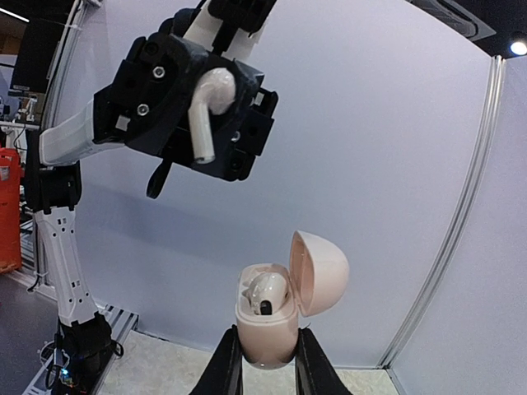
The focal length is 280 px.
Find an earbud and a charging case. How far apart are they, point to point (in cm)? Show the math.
Earbud: pixel (266, 294), depth: about 8.4 cm
Charging case: pixel (317, 275), depth: about 7.9 cm
Offset across the image: about 1.7 cm
Depth offset = 8.4 - 7.9 = 0.5 cm
Straight-line distance = sqrt(offset across the image^2 + depth offset^2) = sqrt(1.7^2 + 0.5^2) = 1.8 cm
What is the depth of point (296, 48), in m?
0.52
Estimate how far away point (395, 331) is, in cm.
69.2
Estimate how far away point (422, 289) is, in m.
0.66
